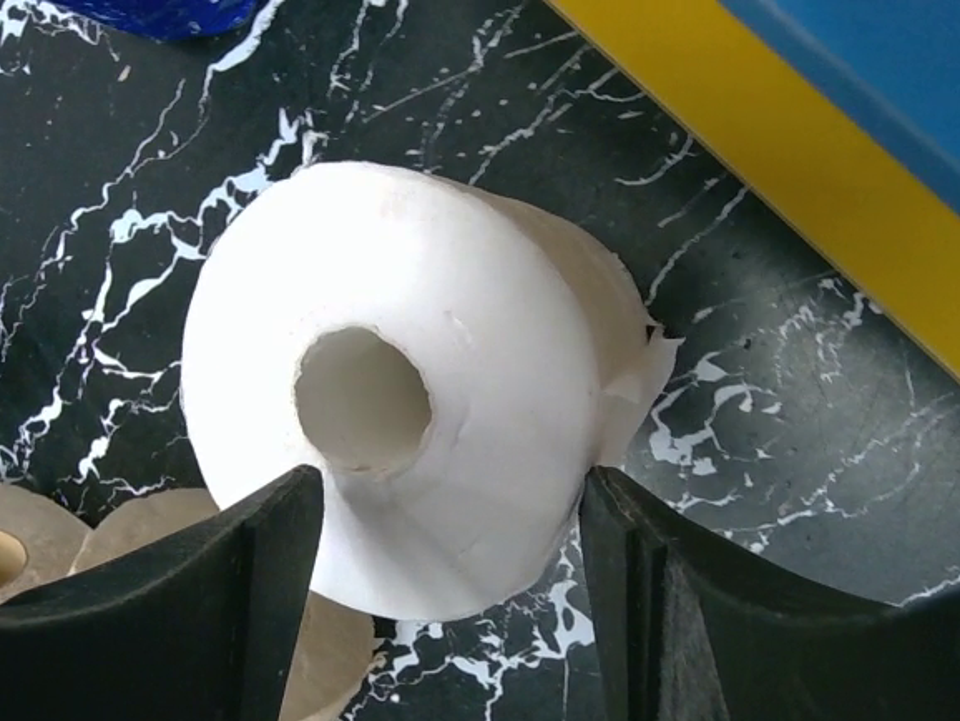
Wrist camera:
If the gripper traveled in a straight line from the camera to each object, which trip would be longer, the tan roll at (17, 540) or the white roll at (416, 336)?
the tan roll

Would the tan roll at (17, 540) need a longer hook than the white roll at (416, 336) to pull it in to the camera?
yes

